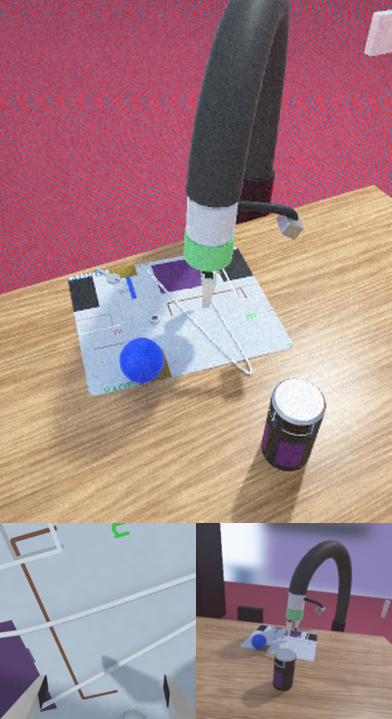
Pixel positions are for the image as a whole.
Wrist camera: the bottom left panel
(1) How far is the nut from the end of the gripper fingers?
Solution: Approximately 8.9 cm
